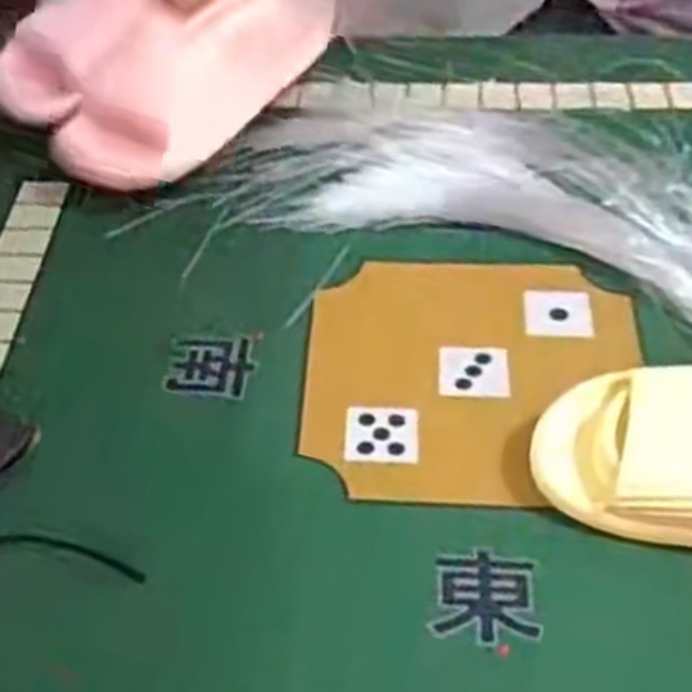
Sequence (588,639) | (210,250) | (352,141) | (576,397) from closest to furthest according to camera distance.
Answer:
(588,639)
(576,397)
(210,250)
(352,141)

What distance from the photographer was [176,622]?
0.572 metres

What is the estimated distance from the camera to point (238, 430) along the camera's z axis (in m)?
0.683

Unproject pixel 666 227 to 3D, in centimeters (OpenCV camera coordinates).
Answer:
(22.4, -8.3, 79.1)

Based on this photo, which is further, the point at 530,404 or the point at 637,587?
the point at 530,404

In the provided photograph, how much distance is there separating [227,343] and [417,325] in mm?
129

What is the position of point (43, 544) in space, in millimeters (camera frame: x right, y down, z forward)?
(-170, 111, 610)

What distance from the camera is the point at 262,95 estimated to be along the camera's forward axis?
872 millimetres

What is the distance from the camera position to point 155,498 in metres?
0.634

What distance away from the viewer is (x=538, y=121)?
2.967 ft

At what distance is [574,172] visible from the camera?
840mm

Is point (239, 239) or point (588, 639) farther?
point (239, 239)

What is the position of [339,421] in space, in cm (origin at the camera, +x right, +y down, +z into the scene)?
(-0.5, 4.8, 69.2)

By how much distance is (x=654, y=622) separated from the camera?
0.585m

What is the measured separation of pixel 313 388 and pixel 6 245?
0.285 meters

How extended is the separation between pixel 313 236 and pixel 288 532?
27.7 cm

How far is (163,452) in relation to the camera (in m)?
0.660

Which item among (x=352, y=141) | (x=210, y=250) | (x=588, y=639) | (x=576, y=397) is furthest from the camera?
(x=352, y=141)

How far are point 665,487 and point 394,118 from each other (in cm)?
46.3

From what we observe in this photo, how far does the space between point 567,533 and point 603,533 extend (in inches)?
0.79

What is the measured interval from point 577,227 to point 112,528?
1.299 feet

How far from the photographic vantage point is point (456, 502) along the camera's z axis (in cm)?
64.7
